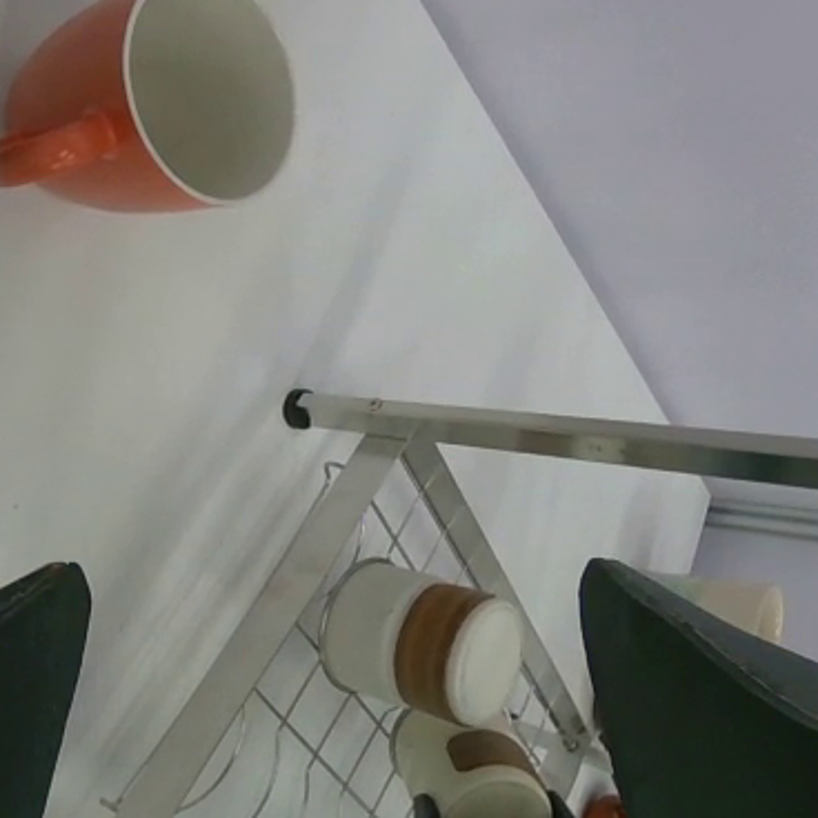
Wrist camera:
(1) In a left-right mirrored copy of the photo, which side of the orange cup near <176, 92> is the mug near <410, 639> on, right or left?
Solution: left
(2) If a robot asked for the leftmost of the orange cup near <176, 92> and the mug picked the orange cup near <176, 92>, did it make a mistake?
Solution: no
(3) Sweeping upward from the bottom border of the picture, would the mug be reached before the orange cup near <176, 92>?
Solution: yes
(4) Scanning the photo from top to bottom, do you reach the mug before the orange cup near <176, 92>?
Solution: no
